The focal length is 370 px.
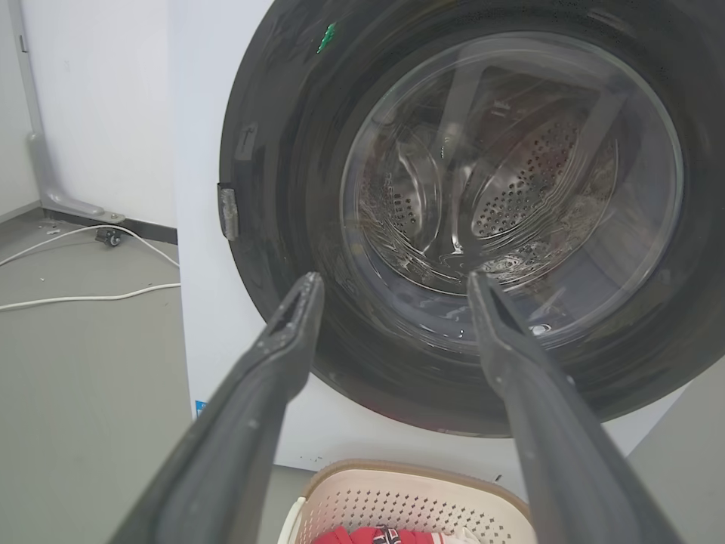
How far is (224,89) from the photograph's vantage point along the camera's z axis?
30.8 cm

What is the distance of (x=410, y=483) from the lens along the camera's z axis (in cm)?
49.9

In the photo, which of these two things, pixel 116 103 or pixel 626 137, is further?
pixel 116 103

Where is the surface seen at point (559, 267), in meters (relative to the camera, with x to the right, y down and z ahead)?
(0.229, -0.006, 0.409)

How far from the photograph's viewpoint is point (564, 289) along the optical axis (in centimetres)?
40.1

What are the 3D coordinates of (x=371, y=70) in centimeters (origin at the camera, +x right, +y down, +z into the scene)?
(0.7, -15.6, 28.2)

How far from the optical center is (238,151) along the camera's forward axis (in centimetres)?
31.7

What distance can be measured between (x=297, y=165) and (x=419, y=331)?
227 mm

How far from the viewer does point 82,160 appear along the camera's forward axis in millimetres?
915

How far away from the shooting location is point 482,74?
11.70 inches

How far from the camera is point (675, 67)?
236 millimetres

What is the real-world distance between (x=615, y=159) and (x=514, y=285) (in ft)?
0.59

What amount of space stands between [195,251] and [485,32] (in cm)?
33.3

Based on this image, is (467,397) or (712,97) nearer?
(712,97)

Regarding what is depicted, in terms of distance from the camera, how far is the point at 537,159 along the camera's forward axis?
363 mm

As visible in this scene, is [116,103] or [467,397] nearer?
[467,397]

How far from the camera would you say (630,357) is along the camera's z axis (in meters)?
0.36

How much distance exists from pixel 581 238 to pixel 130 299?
0.93 meters

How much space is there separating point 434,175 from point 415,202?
37mm

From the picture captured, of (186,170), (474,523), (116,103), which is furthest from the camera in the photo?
(116,103)

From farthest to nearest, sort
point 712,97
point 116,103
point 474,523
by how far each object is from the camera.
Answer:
point 116,103
point 474,523
point 712,97

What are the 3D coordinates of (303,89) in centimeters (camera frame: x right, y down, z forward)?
(-4.6, -14.2, 28.8)

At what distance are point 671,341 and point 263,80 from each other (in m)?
0.45
